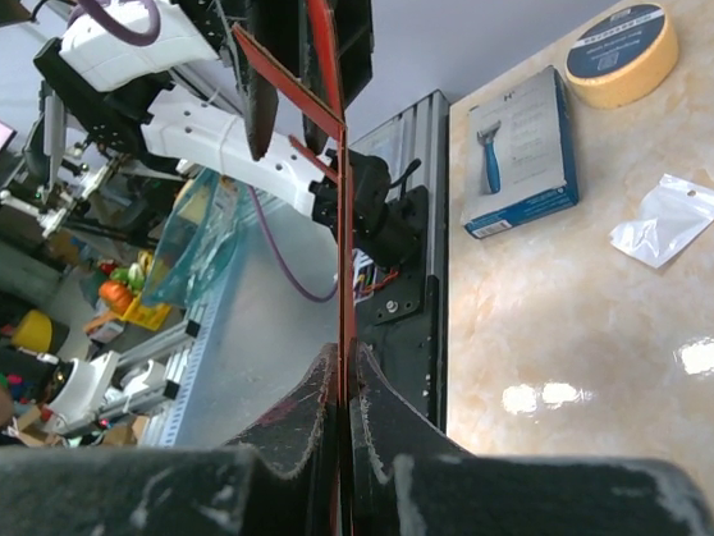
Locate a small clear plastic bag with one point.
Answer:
[669,219]

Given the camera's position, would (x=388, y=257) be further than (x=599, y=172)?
Yes

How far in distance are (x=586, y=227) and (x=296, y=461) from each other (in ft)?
1.497

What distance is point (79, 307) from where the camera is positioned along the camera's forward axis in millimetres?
4505

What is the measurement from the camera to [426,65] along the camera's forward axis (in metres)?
0.760

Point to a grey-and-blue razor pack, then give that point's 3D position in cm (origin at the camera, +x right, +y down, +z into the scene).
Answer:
[520,152], at (17.1, -12.1, 52.9)

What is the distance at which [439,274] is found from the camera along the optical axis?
575 mm

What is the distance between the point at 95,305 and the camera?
165.25 inches

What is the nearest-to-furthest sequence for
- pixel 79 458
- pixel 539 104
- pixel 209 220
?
pixel 79 458 → pixel 539 104 → pixel 209 220

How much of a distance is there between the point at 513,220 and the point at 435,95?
0.353 m

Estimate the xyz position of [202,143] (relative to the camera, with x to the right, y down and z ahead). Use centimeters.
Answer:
(-15.7, -12.6, 51.5)

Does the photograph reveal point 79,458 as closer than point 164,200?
Yes

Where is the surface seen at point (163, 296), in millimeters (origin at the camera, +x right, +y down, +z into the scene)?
(-355, 52, 916)

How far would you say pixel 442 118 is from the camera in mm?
746

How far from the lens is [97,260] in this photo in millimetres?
4071

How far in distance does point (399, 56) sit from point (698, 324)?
0.566 m

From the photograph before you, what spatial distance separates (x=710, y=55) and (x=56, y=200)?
351.6 centimetres

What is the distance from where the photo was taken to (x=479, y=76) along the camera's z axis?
76.1cm

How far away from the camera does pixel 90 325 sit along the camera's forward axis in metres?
3.852
